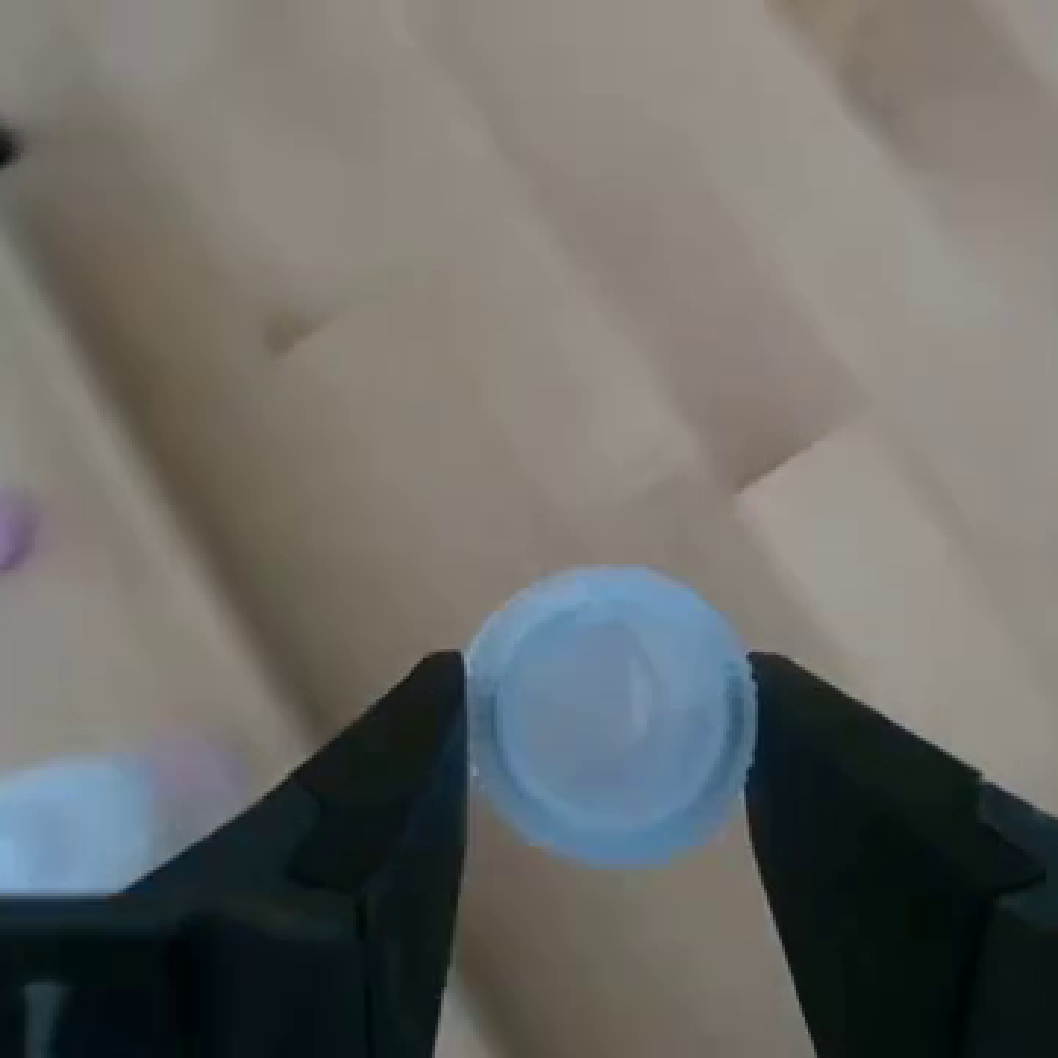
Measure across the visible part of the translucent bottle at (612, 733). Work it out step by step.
True span ≈ 3.3 cm
Opposite edges: (612, 568), (612, 865)
Span in pixels = 865 - 568 = 297 px
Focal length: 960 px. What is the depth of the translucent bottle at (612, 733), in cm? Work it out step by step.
Distance from the camera = focal length * true span / span in pixels = 960 * 3.3 / 297 = 10.7 cm
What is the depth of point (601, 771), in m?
0.10
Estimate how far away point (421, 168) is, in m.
0.30
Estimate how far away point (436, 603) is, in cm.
29.0
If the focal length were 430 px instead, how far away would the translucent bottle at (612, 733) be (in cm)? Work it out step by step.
Distance from the camera = focal length * true span / span in pixels = 430 * 3.3 / 297 = 4.8 cm
